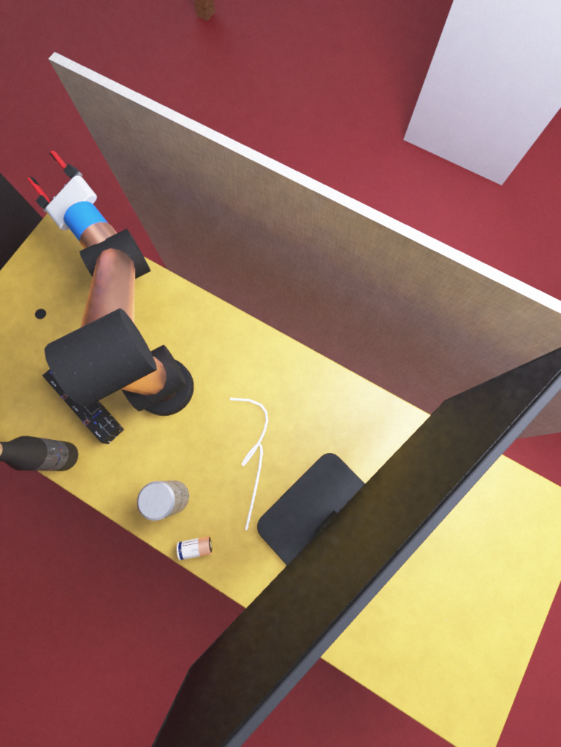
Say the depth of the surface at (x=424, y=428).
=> 67.8 cm
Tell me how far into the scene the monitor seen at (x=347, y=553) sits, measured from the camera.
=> 44.8 cm
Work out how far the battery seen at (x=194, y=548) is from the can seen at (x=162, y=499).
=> 13.6 cm
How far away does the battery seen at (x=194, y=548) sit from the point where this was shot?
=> 77.4 cm
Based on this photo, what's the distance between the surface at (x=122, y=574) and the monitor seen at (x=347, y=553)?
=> 125.1 cm
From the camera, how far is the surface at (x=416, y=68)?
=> 193.3 cm
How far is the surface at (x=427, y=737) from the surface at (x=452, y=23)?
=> 230.8 cm
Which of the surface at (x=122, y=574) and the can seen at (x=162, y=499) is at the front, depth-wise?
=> the can seen at (x=162, y=499)
